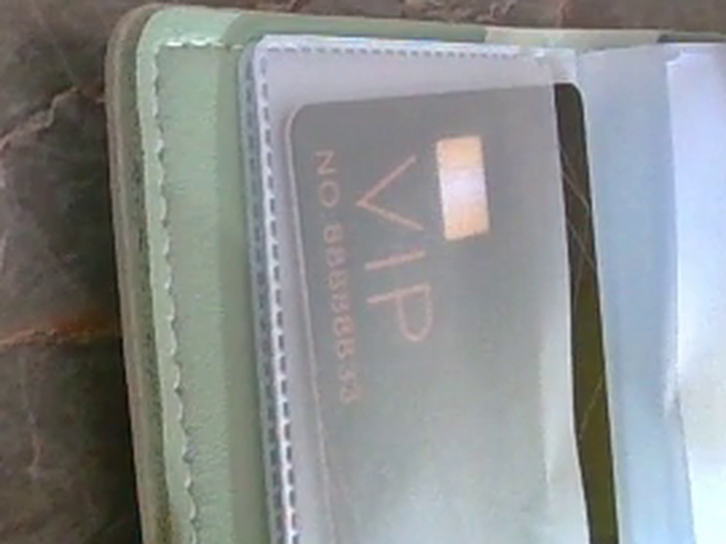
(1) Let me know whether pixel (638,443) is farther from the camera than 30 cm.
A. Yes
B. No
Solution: B
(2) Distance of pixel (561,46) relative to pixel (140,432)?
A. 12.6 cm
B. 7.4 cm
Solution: B
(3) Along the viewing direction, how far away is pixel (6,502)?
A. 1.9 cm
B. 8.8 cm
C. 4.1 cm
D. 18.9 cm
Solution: B
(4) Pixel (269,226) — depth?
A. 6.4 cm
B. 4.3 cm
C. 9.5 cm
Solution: C
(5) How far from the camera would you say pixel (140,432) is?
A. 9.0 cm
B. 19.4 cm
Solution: A
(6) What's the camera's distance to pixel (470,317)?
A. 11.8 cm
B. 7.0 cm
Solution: A
